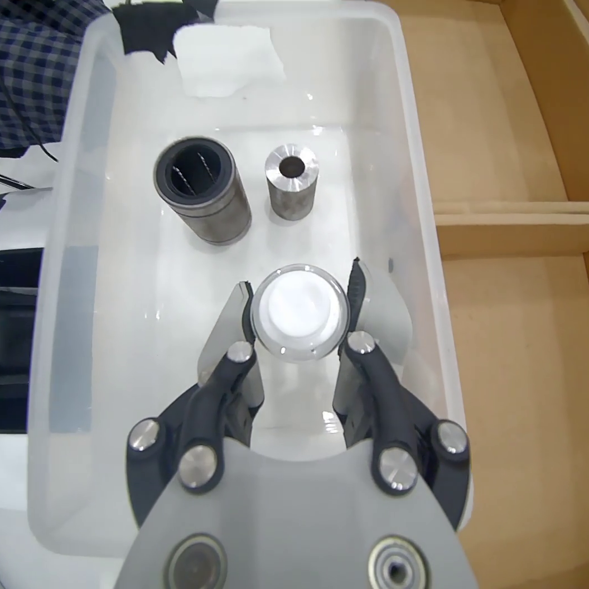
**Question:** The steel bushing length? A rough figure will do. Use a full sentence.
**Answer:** At its longest, the steel bushing measures roughly 6 centimeters.

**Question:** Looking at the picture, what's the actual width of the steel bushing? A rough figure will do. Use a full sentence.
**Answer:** The physical width of the steel bushing comes out to 3 centimeters.

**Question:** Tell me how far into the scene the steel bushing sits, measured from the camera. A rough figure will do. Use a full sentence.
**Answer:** The steel bushing is at a depth of 18 centimeters.

